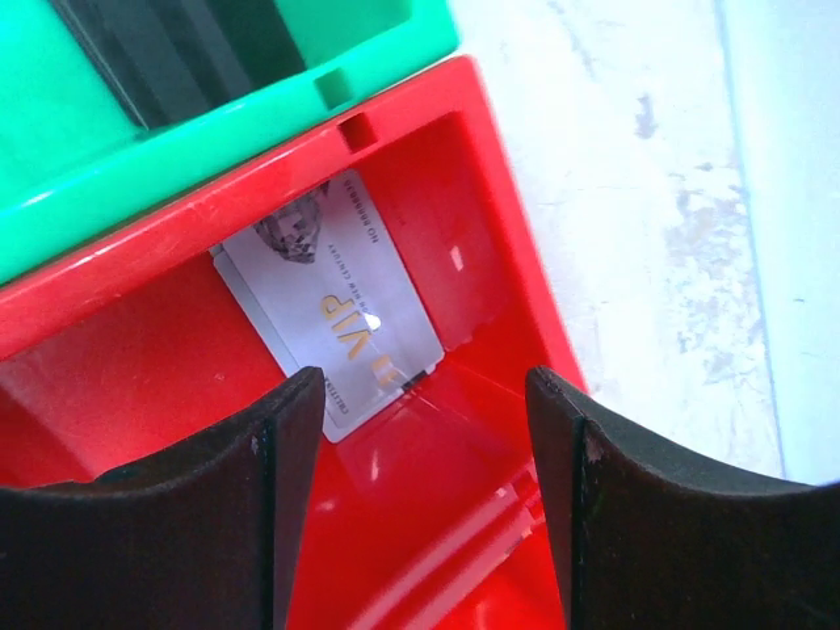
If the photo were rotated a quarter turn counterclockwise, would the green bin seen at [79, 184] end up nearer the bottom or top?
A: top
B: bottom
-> B: bottom
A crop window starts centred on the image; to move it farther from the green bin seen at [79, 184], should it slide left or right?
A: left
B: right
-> B: right
